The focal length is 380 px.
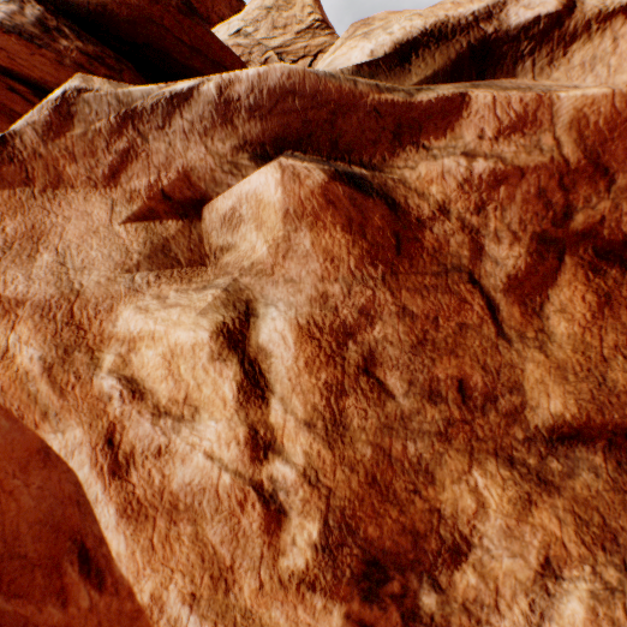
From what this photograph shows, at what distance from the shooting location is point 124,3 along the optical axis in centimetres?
961

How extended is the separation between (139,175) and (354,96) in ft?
8.16

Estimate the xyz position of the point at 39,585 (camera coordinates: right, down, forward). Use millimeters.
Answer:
(-2455, 2440, 3328)

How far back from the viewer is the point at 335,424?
11.2ft

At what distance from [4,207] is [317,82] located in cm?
367

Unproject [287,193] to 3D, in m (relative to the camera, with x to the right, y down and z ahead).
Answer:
(-0.24, -1.11, 3.64)

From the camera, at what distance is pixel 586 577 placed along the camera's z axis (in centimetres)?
322

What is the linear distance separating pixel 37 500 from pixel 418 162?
16.0 ft

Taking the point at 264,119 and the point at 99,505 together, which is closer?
the point at 99,505

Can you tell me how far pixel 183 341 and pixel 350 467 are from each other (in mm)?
1957

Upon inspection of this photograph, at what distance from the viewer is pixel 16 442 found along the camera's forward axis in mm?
3625

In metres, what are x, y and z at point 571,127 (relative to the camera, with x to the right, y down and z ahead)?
(2.35, -1.68, 3.59)

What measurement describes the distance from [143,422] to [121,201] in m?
2.52

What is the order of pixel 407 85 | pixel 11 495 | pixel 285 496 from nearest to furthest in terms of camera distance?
1. pixel 285 496
2. pixel 11 495
3. pixel 407 85

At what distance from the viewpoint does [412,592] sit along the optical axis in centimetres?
330

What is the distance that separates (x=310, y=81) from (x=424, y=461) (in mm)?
3832

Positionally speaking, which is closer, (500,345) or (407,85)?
(500,345)

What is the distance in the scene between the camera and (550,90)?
3.63 metres

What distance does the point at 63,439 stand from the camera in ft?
11.8

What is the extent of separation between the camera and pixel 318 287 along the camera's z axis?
3615mm

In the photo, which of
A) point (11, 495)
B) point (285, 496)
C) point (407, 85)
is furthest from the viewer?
point (407, 85)

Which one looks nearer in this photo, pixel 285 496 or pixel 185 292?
pixel 285 496

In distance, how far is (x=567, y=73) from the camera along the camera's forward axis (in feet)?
12.2
